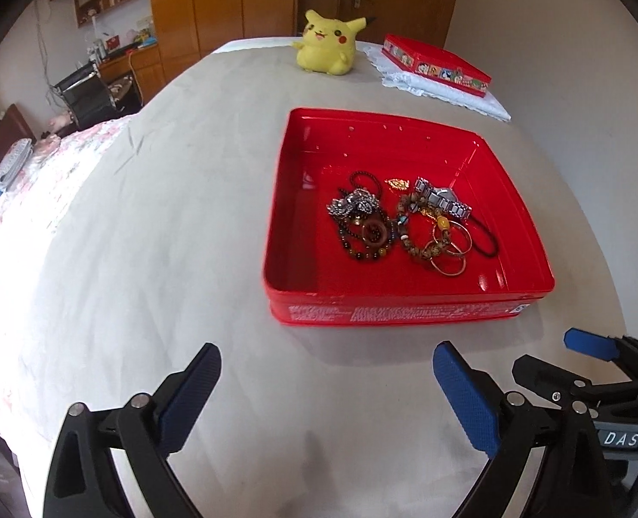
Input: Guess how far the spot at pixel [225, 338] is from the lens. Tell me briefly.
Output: In this image, the depth of the spot at pixel [225, 338] is roughly 20 centimeters.
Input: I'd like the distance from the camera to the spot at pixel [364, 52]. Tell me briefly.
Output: In this image, the depth of the spot at pixel [364, 52] is roughly 63 centimeters.
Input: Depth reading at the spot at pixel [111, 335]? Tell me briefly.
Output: Measured from the camera, the spot at pixel [111, 335] is 19 centimeters away.
